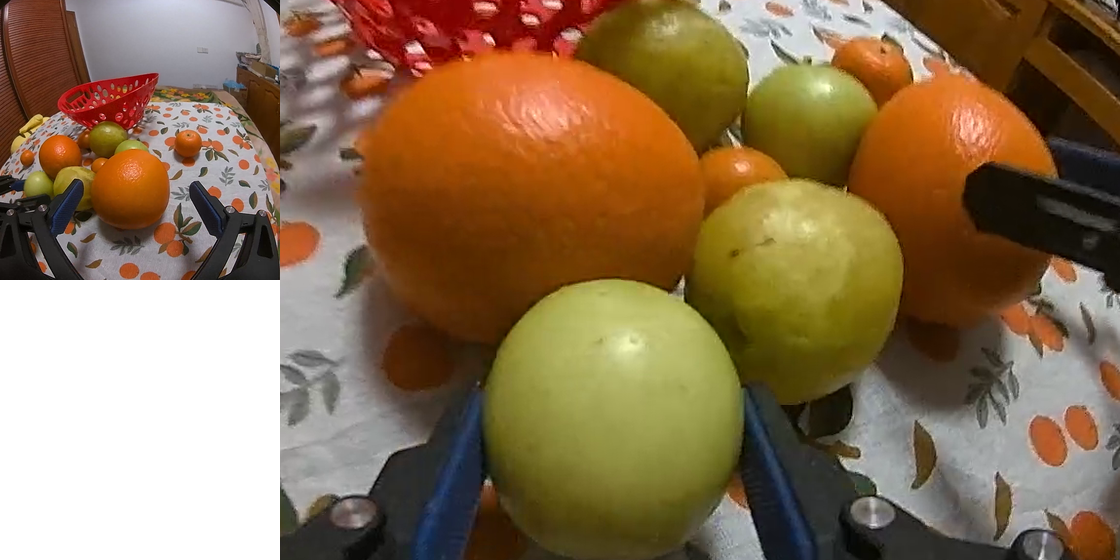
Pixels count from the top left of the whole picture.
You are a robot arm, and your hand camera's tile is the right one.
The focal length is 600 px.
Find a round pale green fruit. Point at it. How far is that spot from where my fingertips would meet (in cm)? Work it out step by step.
Where the fingertips would meet: at (616, 397), depth ≈ 13.1 cm
Round pale green fruit: at (612, 419), depth ≈ 9.1 cm
Ahead = object depth − fingertip depth = 9.1 − 13.1 = -4.0 cm
Right of the fingertips ≈ 0.0 cm
Down from the fingertips ≈ -0.7 cm
Straight-line distance = √(ahead² + right² + down²) = √((-4.0)² + 0.0² + (-0.7)²) = 4.1 cm
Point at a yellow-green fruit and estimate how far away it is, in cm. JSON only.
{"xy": [794, 286], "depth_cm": 13.2}
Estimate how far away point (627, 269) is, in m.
0.131
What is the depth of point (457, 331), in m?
0.140
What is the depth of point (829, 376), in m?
0.138
